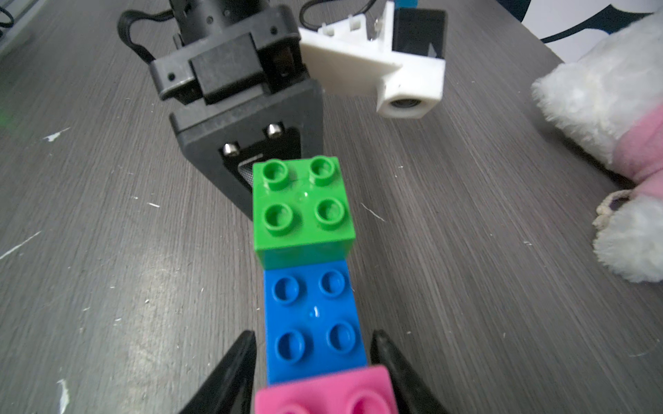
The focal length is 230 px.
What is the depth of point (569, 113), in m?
0.199
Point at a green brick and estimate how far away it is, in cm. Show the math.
Position in the image: (302, 219)
Edge pixels: (253, 217), (348, 204)
Size in the image = √((348 - 253)² + (217 - 204)²) = 96 px
True size ≈ 3.1 cm
Distance = focal length · true size / size in the image = 230 · 3.1 / 96 = 7.4 cm
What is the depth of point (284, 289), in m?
0.078
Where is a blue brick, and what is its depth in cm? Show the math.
Position in the image: (311, 319)
Edge pixels: (265, 328), (356, 310)
Size in the image = √((356 - 265)² + (328 - 310)²) = 93 px
True size ≈ 2.9 cm
Distance = focal length · true size / size in the image = 230 · 2.9 / 93 = 7.2 cm
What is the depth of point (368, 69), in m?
0.128
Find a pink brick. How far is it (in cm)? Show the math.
Position in the image: (357, 391)
Edge pixels: (261, 389), (392, 389)
Size in the image = 392 - 261 = 131 px
True size ≈ 3.2 cm
Distance = focal length · true size / size in the image = 230 · 3.2 / 131 = 5.6 cm
